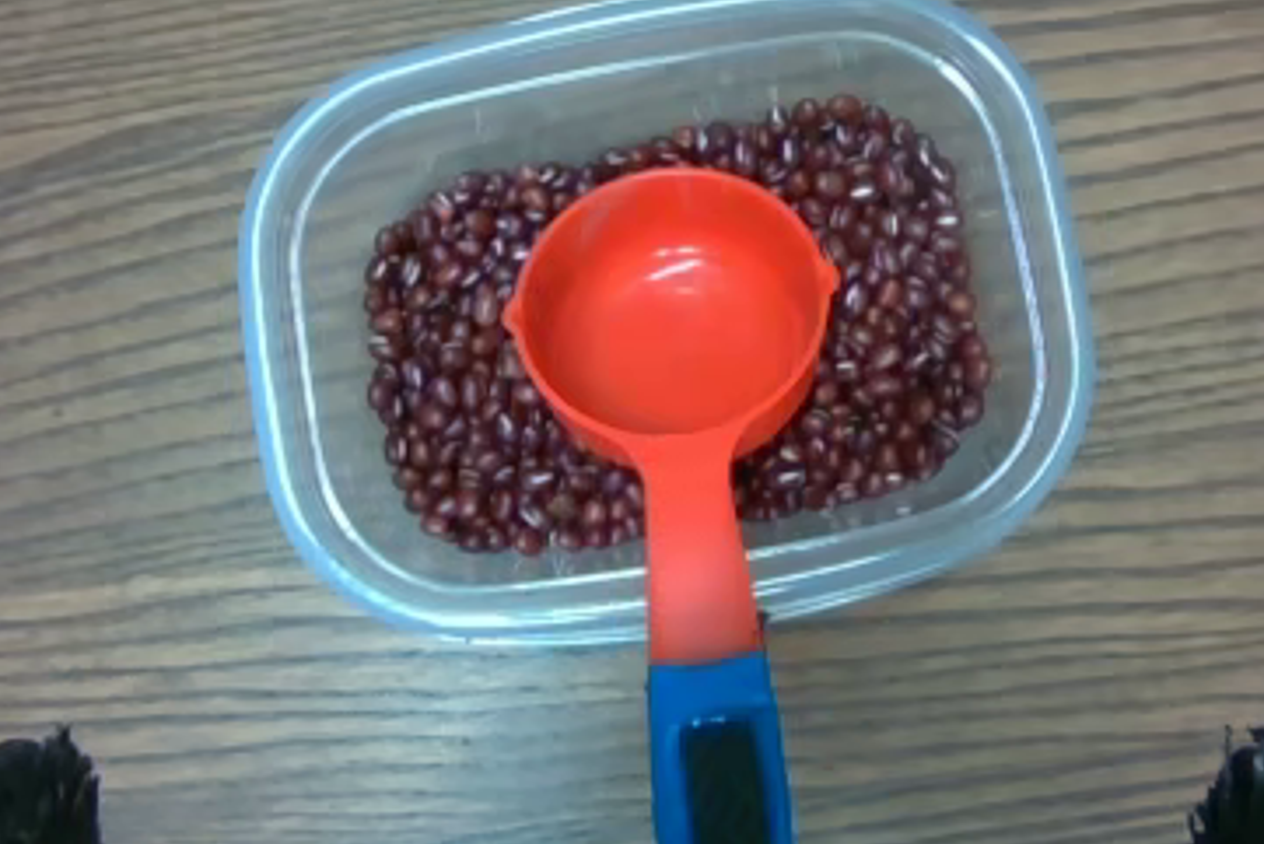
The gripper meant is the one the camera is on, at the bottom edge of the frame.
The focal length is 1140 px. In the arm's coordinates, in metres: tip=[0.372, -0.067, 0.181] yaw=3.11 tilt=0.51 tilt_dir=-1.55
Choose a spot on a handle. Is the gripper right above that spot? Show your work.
Handle: at (702, 569)
Where the gripper would land: (676, 636)
Offset right in the image: about 0.005 m
Offset up in the image: about 0.012 m
Image right, in the arm's axes = (cos(yaw), sin(yaw)) = (cos(3.11), sin(3.11)) = (-1.000, 0.032)
Image up, in the arm's axes = (-sin(yaw), cos(yaw)) = (-0.032, -1.000)
Move = offset right * image right + offset up * image up = 0.005 * (-1.000, 0.032) + 0.012 * (-0.032, -1.000) = (-0.005, -0.012) m
Goal = tip + move = (0.372, -0.067) + (-0.005, -0.012) = (0.367, -0.079) m
Distance to move = sqrt((-0.005)^2 + (-0.012)^2) = 0.013 m
Lined up (within 0.02 m)? 0.013 < 0.02, so yes
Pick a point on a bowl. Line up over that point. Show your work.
Bowl: at (568, 82)
Where the gripper would land: (676, 636)
Offset right in the image: about -0.022 m
Offset up in the image: about 0.107 m
Image right, in the arm's axes = (cos(yaw), sin(yaw)) = (cos(3.11), sin(3.11)) = (-1.000, 0.032)
Image up, in the arm's axes = (-sin(yaw), cos(yaw)) = (-0.032, -1.000)
Move = offset right * image right + offset up * image up = -0.022 * (-1.000, 0.032) + 0.107 * (-0.032, -1.000) = (0.019, -0.108) m
Goal = tip + move = (0.372, -0.067) + (0.019, -0.108) = (0.391, -0.175) m
Distance to move = sqrt(0.019^2 + (-0.108)^2) = 0.110 m
Lined up before the move (within 0.02 m)? 0.110 >= 0.02, so no
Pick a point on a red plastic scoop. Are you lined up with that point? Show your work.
Red plastic scoop: at (677, 285)
Where the gripper would land: (676, 636)
Offset right in the image: about -0.001 m
Offset up in the image: about 0.071 m
Image right, in the arm's axes = (cos(yaw), sin(yaw)) = (cos(3.11), sin(3.11)) = (-1.000, 0.032)
Image up, in the arm's axes = (-sin(yaw), cos(yaw)) = (-0.032, -1.000)
Move = offset right * image right + offset up * image up = -0.001 * (-1.000, 0.032) + 0.071 * (-0.032, -1.000) = (-0.001, -0.071) m
Goal = tip + move = (0.372, -0.067) + (-0.001, -0.071) = (0.371, -0.138) m
Distance to move = sqrt((-0.001)^2 + (-0.071)^2) = 0.071 m
Lined up (within 0.02 m)? 0.071 >= 0.02, so no
